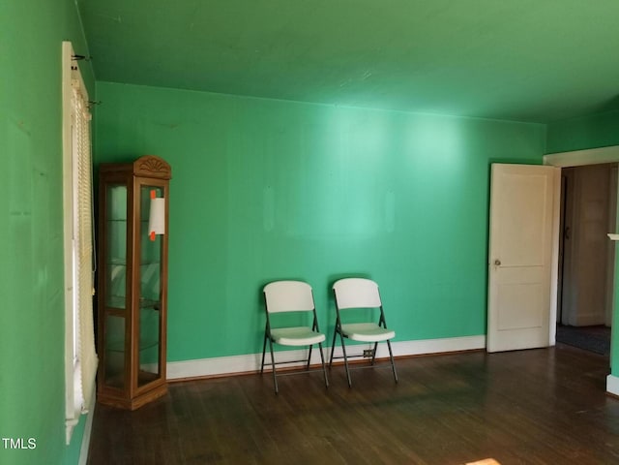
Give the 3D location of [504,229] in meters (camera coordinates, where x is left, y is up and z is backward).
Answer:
(-2.05, 0.04, -4.90)

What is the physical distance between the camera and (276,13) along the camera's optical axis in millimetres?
2357

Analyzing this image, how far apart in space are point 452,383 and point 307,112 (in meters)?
2.70

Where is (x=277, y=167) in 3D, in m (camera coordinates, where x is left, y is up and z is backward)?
(0.29, 0.58, -4.16)

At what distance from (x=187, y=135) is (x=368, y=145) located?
1696 mm

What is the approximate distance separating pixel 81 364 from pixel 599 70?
363 cm

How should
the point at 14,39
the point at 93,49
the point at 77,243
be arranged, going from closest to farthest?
the point at 14,39
the point at 77,243
the point at 93,49

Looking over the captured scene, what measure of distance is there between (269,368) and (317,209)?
4.94 feet

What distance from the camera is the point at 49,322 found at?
1542 millimetres

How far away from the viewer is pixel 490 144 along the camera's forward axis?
16.2 ft

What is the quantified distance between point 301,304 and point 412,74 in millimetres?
2107

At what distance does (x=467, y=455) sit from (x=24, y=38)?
2941 mm

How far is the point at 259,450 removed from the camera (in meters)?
2.82

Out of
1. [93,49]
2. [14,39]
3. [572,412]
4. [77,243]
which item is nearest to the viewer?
[14,39]

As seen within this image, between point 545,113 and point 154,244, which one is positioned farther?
point 545,113

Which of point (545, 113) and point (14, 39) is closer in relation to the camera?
point (14, 39)

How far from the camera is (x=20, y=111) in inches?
44.7

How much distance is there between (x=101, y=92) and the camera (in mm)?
3654

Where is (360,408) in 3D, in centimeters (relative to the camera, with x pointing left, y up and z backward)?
(-38, -131, -347)

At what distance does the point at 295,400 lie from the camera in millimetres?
3584

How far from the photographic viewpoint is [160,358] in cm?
363

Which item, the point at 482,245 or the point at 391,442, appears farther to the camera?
the point at 482,245

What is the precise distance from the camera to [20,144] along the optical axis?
1131 millimetres
